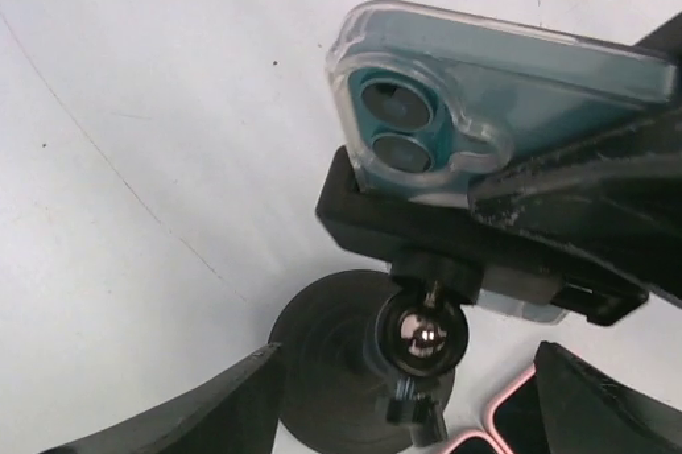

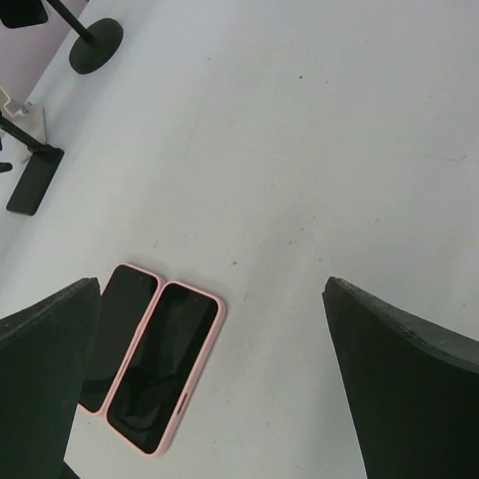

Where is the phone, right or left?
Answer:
left
